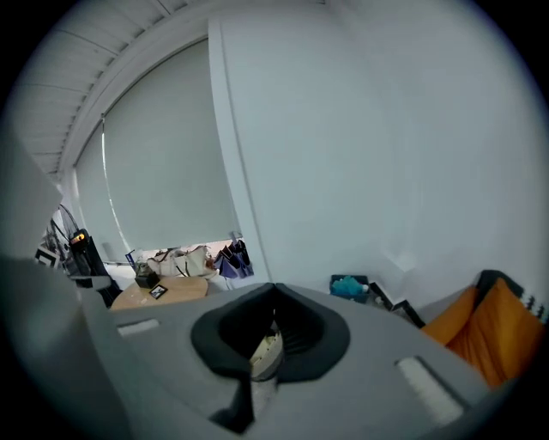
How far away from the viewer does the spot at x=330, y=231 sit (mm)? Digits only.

767

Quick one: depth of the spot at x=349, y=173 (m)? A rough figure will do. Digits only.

0.66

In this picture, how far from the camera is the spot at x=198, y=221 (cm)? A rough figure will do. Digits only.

95

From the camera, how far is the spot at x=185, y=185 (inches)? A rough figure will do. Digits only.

34

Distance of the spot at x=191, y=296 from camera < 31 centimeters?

no

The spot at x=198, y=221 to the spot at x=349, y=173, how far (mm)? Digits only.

1108

